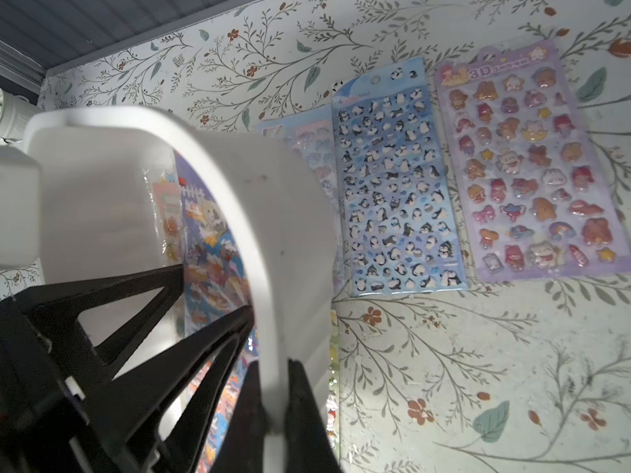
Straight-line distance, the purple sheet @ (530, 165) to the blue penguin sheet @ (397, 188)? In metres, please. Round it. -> 0.11 metres
